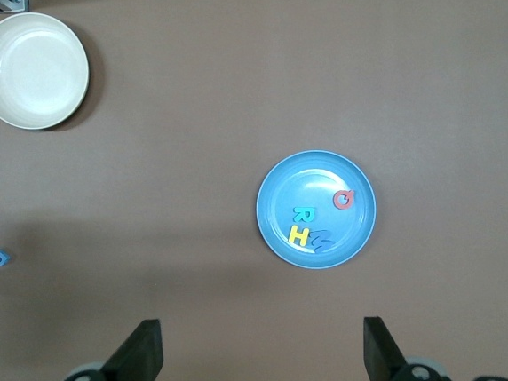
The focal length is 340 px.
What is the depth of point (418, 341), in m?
0.591
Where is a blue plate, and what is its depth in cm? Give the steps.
Location: (302, 178)
Edges: (256, 210), (376, 210)
Size in the image = 376 − 256 = 120 px
Physical size ≈ 19.9 cm
Depth = focal length × physical size ÷ size in the image = 340 × 19.9 ÷ 120 = 56.4 cm
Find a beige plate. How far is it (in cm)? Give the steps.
Location: (40, 70)
Edges: (44, 14), (44, 128)
Size in the image = 128 − 14 = 114 px
Physical size ≈ 19.5 cm
Depth = focal length × physical size ÷ size in the image = 340 × 19.5 ÷ 114 = 58.2 cm
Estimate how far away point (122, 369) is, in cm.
11.3
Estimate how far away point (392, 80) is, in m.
0.578
